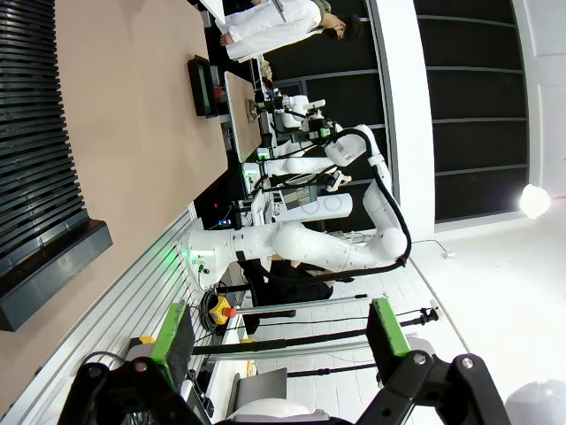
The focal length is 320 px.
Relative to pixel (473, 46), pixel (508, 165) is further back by 0.73 m.
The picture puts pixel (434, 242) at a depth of 4.86 m.
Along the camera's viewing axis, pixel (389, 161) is 4.87 m out.
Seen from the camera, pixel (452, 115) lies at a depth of 4.47 m.
